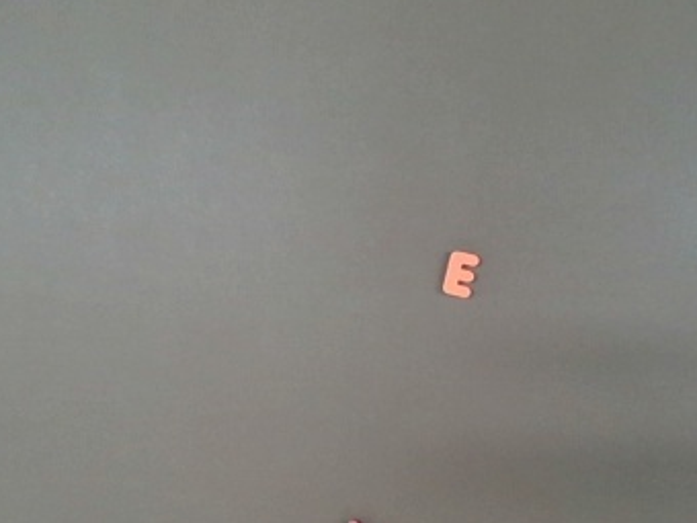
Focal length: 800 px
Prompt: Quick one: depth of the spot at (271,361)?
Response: 0.594 m

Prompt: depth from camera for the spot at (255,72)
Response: 0.593 m

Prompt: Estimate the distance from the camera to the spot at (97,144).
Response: 0.598 m

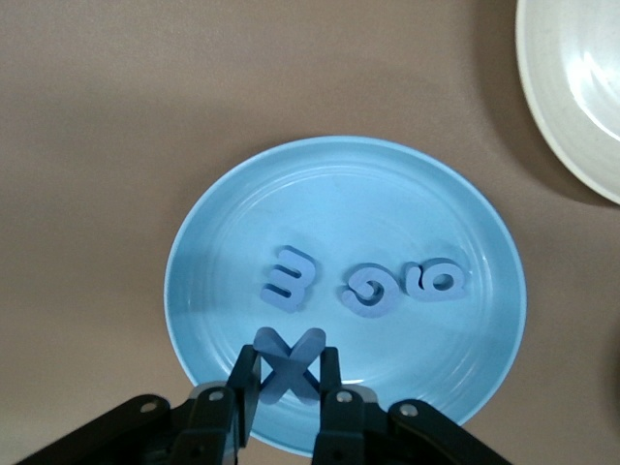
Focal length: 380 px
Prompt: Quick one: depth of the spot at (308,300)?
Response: 0.228 m

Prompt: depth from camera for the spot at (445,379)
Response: 0.229 m

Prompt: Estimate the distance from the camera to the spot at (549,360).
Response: 0.231 m

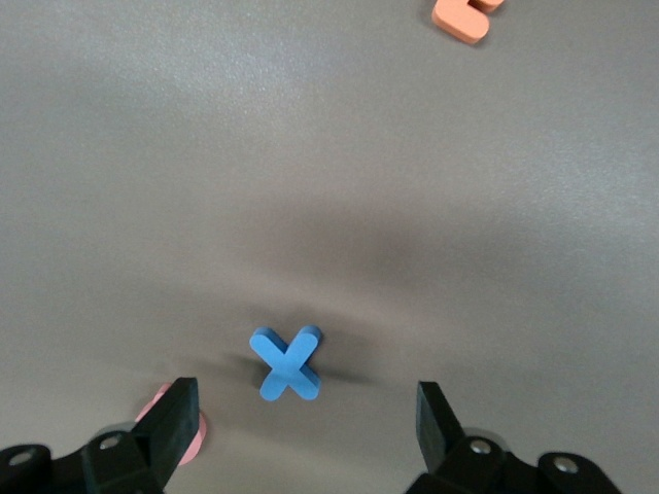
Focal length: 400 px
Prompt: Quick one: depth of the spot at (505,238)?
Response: 0.161 m

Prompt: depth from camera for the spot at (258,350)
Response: 0.168 m

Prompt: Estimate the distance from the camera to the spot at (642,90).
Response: 0.147 m

